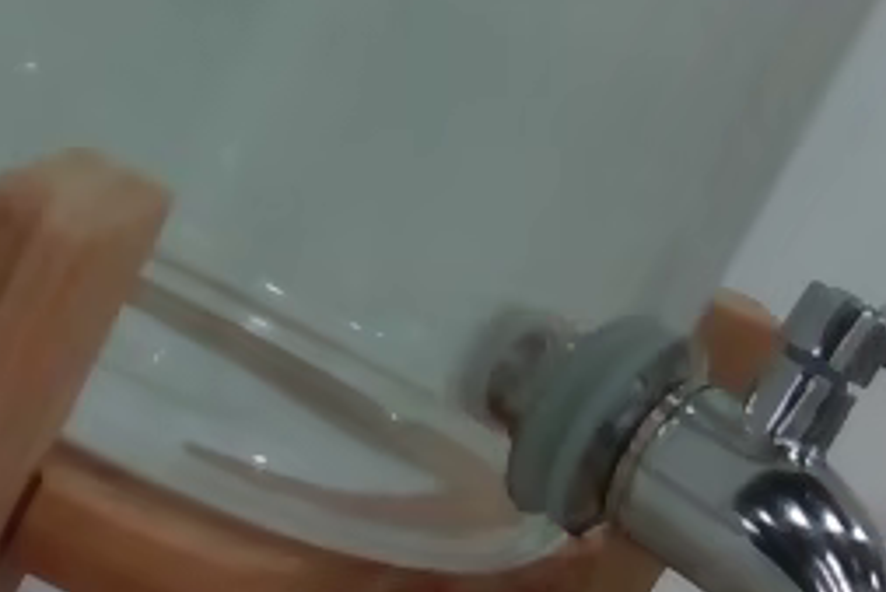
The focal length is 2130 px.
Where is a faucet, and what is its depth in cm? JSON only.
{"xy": [709, 478], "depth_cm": 27.7}
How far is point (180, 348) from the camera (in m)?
0.288
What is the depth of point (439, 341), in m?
0.291
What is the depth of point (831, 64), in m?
0.293
